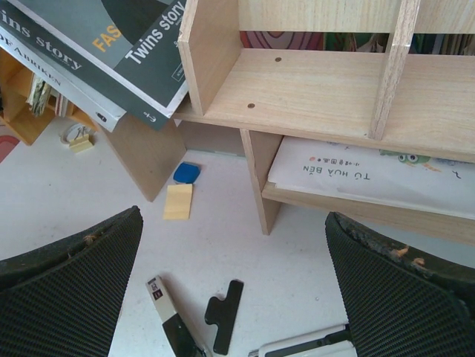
the small yellow block seen at (179, 193) span across (meters) = 0.049
Distance (the white booklet seen at (404, 180), the small yellow block seen at (179, 193)) (meters) = 0.392
